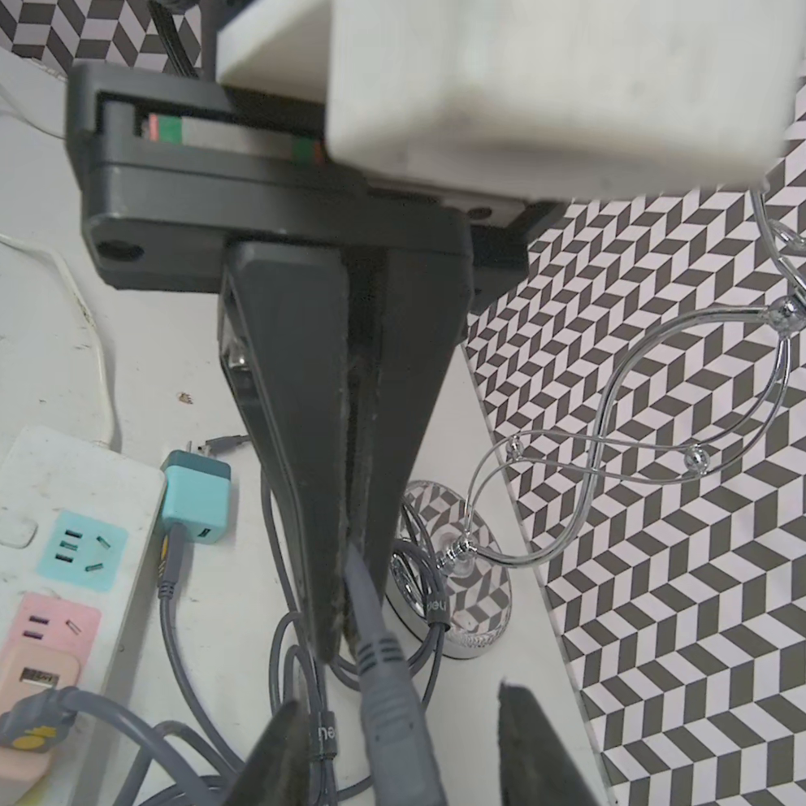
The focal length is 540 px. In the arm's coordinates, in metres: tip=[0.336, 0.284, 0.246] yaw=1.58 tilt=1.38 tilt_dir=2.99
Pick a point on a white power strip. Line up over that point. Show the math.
White power strip: pixel (65, 485)
Going straight down, the gripper lands at: (365, 708)
Offset right in the picture ≈ -0.043 m
Offset up in the picture ≈ 0.159 m
Picture right, in the arm's axes = (cos(yaw), sin(yaw)) = (cos(1.58), sin(1.58)) = (-0.009, 1.000)
Picture up, in the arm's axes = (-sin(yaw), cos(yaw)) = (-1.000, -0.009)
Move = offset right × picture right + offset up × picture up = -0.043 × (-0.009, 1.000) + 0.159 × (-1.000, -0.009) = (-0.159, -0.044) m
Target = tip + move = (0.336, 0.284) + (-0.159, -0.044) = (0.177, 0.240) m
Distance to move = √((-0.159)² + (-0.044)²) = 0.165 m
Lined up before the move (within 0.02 m)? 0.165 ≥ 0.02, so no
